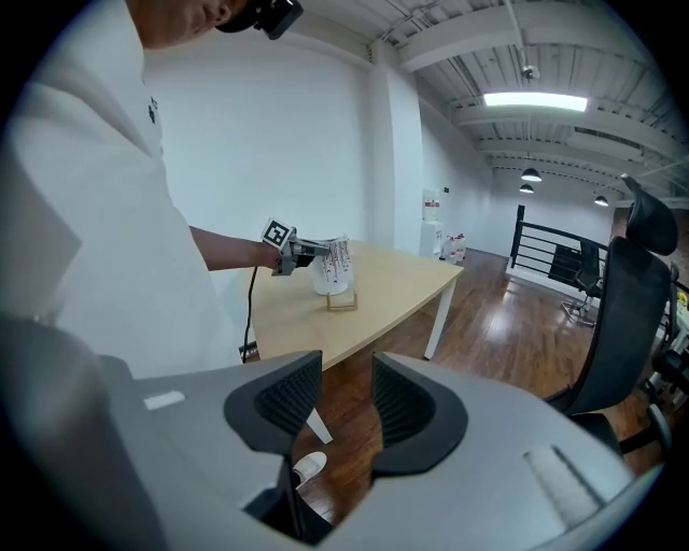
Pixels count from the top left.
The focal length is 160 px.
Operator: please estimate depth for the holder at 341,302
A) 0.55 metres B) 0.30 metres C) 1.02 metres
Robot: A
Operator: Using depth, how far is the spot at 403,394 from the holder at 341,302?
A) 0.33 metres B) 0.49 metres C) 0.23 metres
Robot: B
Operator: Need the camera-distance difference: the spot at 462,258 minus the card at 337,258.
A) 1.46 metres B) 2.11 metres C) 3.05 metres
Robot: B
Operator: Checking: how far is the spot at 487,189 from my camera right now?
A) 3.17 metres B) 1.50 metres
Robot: A
